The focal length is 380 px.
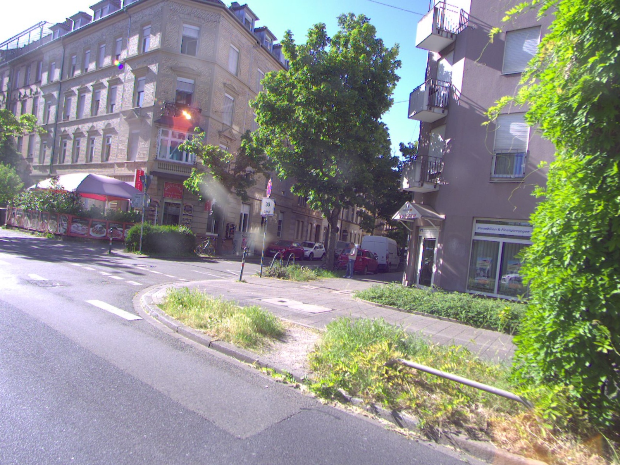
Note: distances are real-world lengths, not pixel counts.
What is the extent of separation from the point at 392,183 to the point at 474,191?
67.2 feet

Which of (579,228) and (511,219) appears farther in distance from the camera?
(511,219)

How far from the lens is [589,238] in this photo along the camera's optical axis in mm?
3561

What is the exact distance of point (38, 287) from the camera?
24.3 ft

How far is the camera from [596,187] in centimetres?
358

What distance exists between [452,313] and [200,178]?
15672mm

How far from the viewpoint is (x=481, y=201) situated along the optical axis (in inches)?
536

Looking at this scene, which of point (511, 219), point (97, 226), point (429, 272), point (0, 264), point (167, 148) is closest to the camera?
point (0, 264)

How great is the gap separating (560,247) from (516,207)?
33.4 ft

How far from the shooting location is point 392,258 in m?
27.2

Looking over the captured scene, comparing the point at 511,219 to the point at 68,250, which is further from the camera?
the point at 68,250

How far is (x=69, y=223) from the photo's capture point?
18546 millimetres

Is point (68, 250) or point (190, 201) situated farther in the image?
point (190, 201)

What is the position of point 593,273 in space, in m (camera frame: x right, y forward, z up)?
(2.63, 3.58, -0.37)

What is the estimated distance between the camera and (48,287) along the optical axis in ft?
24.3

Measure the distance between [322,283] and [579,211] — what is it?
408 inches

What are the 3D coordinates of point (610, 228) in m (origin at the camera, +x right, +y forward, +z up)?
(2.65, 3.42, 0.03)

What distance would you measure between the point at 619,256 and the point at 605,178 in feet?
2.25

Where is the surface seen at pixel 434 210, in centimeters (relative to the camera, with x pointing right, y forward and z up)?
(482, 1496, 80)

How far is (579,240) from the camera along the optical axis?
3636 mm

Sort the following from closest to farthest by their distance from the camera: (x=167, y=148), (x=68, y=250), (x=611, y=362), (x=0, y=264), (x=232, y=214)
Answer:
(x=611, y=362)
(x=0, y=264)
(x=68, y=250)
(x=167, y=148)
(x=232, y=214)

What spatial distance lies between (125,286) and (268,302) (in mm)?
3480

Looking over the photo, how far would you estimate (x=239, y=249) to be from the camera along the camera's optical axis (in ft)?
79.6
